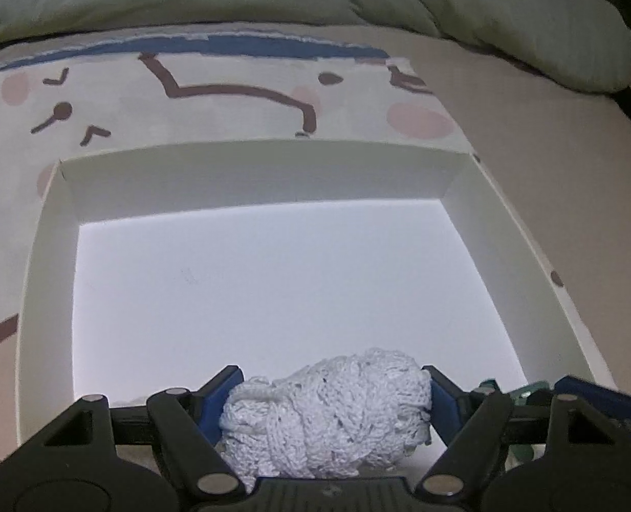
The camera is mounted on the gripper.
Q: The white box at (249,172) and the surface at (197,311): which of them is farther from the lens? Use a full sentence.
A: Between the surface at (197,311) and the white box at (249,172), the one that lies farther from the camera is the white box at (249,172).
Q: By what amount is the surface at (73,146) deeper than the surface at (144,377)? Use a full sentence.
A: The surface at (73,146) is farther from the camera than the surface at (144,377) by 7.4 cm.
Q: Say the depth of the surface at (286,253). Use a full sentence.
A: The distance from the camera to the surface at (286,253) is 22.5 cm.
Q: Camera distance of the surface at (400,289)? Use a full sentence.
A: The surface at (400,289) lies at roughly 22.8 cm from the camera.
